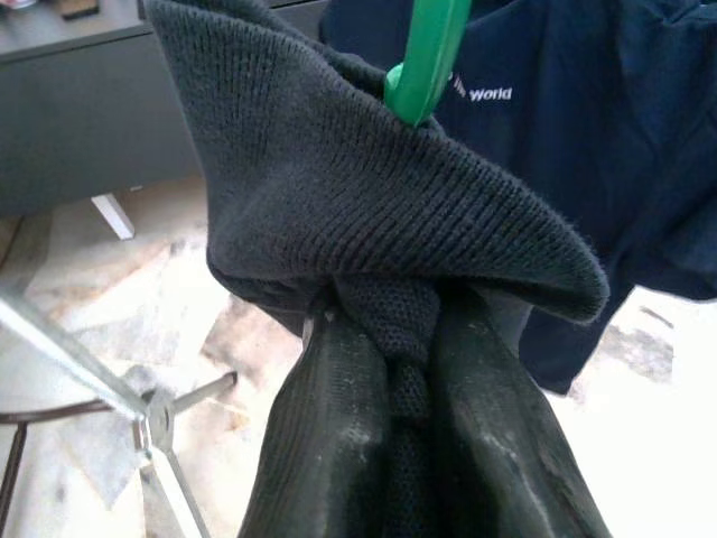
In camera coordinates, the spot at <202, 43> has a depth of 0.08 meters.
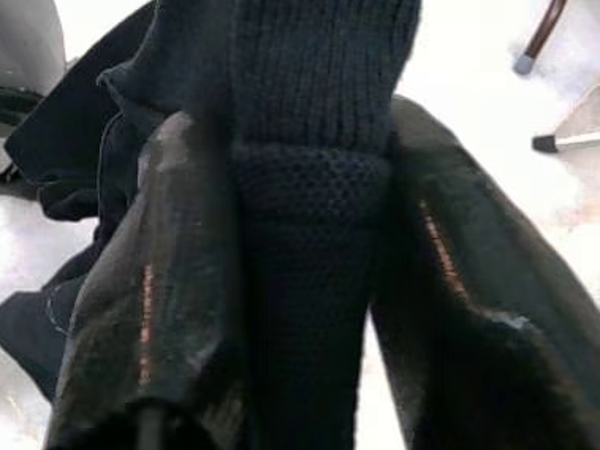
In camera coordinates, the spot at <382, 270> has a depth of 0.08 meters.
